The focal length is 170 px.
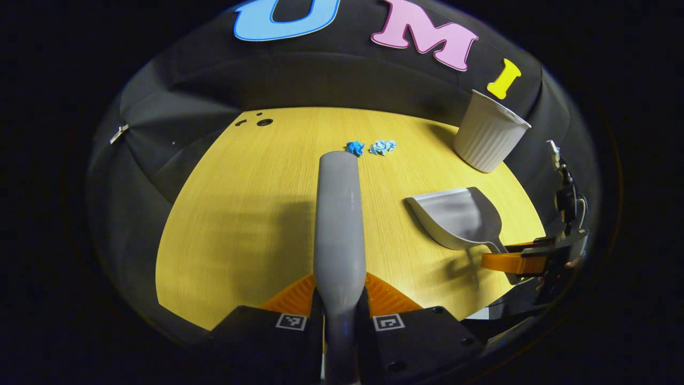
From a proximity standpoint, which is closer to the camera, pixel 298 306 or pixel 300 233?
pixel 298 306

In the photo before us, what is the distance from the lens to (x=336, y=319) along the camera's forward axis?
0.086 metres

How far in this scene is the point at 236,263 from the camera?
210mm

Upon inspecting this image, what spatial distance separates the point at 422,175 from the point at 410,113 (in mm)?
362

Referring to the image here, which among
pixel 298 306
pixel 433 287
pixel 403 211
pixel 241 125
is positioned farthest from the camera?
pixel 241 125

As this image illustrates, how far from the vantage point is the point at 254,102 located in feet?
1.553

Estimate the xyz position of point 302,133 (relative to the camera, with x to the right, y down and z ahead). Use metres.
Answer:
(-0.109, -0.196, 0.443)

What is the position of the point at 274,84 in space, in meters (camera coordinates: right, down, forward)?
(-0.216, -0.412, 0.414)

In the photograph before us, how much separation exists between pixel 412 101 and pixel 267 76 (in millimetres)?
507

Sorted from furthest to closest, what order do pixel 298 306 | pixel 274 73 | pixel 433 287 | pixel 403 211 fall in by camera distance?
pixel 274 73, pixel 403 211, pixel 433 287, pixel 298 306

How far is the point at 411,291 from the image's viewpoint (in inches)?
8.16

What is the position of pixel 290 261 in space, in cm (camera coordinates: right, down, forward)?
(-7.4, 11.0, 22.7)

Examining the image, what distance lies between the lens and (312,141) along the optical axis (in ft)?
1.384

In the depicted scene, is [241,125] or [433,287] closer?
[433,287]

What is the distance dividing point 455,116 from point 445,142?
0.632ft

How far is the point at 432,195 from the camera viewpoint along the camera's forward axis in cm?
33.4

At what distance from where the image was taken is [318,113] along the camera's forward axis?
54.1 centimetres

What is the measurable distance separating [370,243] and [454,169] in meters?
0.362

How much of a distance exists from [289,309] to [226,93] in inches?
27.32

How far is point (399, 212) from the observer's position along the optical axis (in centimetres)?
30.3

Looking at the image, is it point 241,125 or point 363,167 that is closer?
point 363,167

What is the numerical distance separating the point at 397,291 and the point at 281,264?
0.180m

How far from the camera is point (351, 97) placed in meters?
0.496
